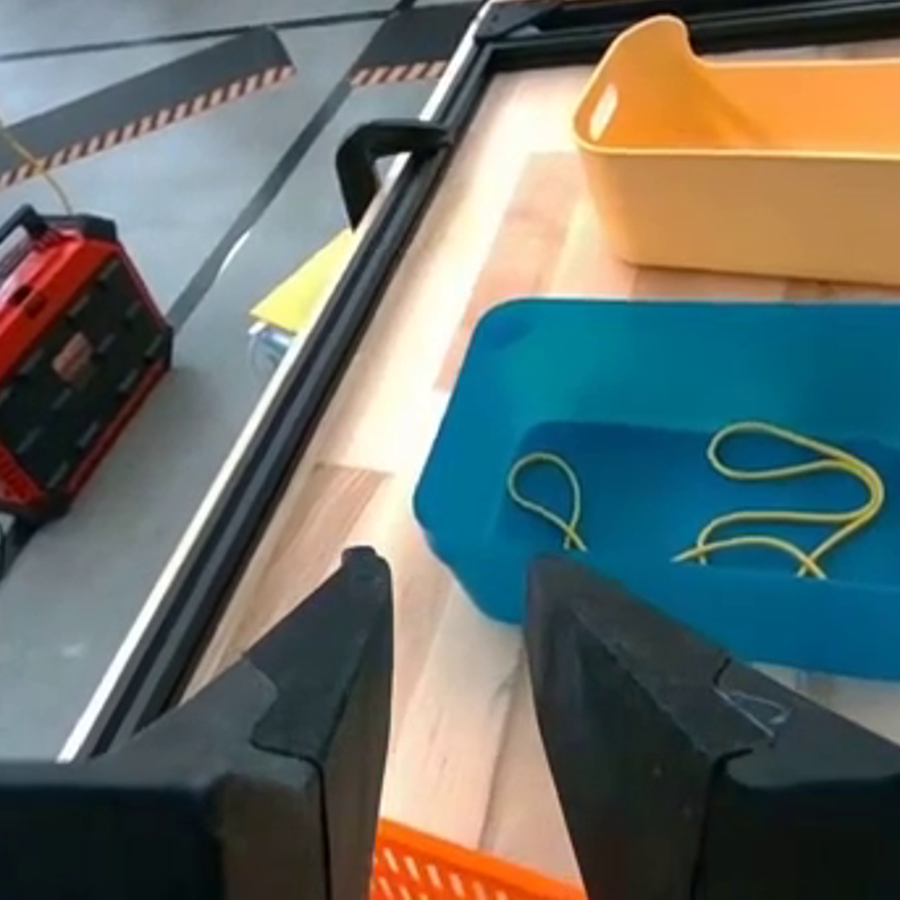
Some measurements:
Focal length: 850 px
Where is the blue basket at (604, 384) relative to the yellow basket at (827, 169) in the image, left or right? left
In the image, going from the blue basket at (604, 384) to the yellow basket at (827, 169), is the direction up or down? up
